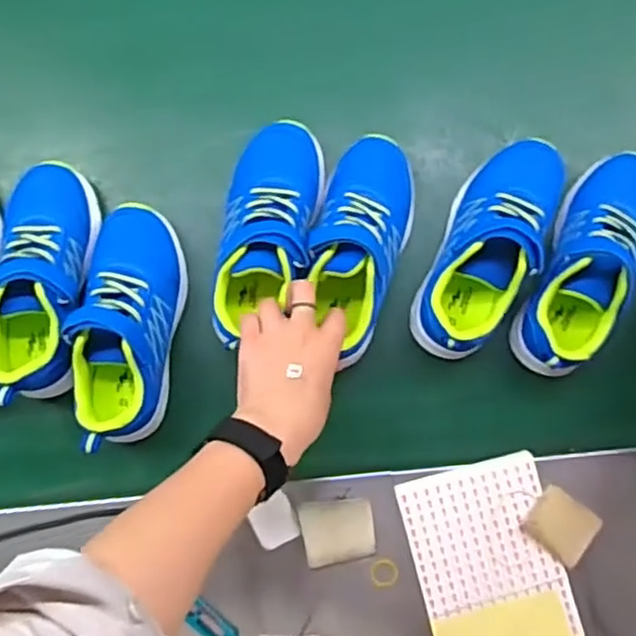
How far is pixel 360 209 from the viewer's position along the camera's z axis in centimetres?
54.8

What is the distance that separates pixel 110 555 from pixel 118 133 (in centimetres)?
48.8

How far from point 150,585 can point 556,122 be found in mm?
593

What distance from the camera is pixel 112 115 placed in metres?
0.694

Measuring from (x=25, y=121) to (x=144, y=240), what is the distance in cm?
19.7

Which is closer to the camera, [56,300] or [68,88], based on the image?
[56,300]

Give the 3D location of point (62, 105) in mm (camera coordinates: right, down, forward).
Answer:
(-258, -215, 658)

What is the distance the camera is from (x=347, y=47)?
0.724 meters

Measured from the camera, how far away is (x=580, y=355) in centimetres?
52.8

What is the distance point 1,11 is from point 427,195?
439 mm

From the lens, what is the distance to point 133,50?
685 millimetres

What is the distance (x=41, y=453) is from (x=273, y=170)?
1.117 feet

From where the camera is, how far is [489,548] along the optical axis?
55.1 cm

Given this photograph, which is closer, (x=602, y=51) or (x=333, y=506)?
(x=333, y=506)

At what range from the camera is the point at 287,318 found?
1.695 feet

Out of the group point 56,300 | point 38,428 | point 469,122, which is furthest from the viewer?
point 469,122

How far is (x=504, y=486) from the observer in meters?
0.555

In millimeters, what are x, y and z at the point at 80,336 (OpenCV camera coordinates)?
(-192, 15, 528)

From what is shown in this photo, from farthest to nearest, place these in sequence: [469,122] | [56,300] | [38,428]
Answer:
[469,122], [38,428], [56,300]

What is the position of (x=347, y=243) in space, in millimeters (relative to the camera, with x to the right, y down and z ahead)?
(24, -60, 526)

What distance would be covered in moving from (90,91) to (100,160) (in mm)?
105

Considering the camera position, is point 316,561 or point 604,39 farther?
point 604,39

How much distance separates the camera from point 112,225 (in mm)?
572
